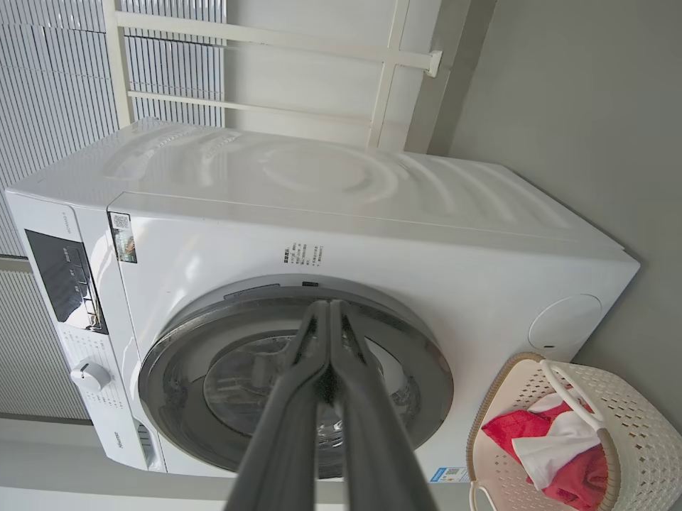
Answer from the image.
The z-distance from the camera to the point at 25,37 is one hundred seven centimetres.
The depth at the pale rack at 389,70 is one hundred fifteen centimetres.
Depth-wise, of the point at 395,174 and the washing machine door at 177,363, the nearer is the washing machine door at 177,363.
